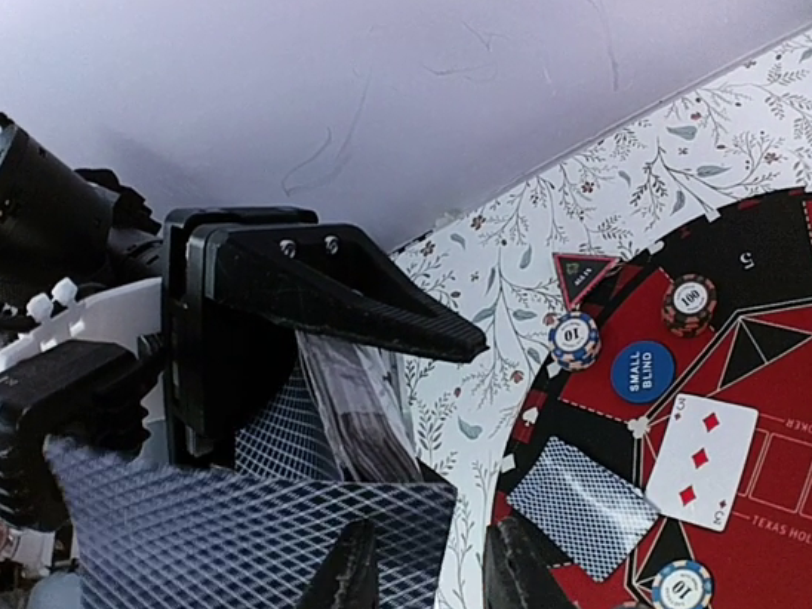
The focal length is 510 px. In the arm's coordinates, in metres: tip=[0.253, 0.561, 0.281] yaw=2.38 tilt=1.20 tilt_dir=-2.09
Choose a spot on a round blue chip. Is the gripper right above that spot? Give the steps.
Round blue chip: at (643, 369)
Spot straight below the gripper: (430, 540)
Gap right in the picture ≈ 0.028 m
Gap up in the picture ≈ 0.148 m
Picture right, in the arm's axes = (cos(yaw), sin(yaw)) = (cos(2.38), sin(2.38)) = (-0.724, 0.690)
Picture up, in the arm's axes = (-sin(yaw), cos(yaw)) = (-0.690, -0.724)
Move = gap right × picture right + gap up × picture up = 0.028 × (-0.724, 0.690) + 0.148 × (-0.690, -0.724) = (-0.122, -0.088) m
New position = tip + move = (0.253, 0.561) + (-0.122, -0.088) = (0.131, 0.473) m
Distance to move = √((-0.122)² + (-0.088)²) = 0.150 m
Lined up (within 0.02 m)? 0.150 ≥ 0.02, so no
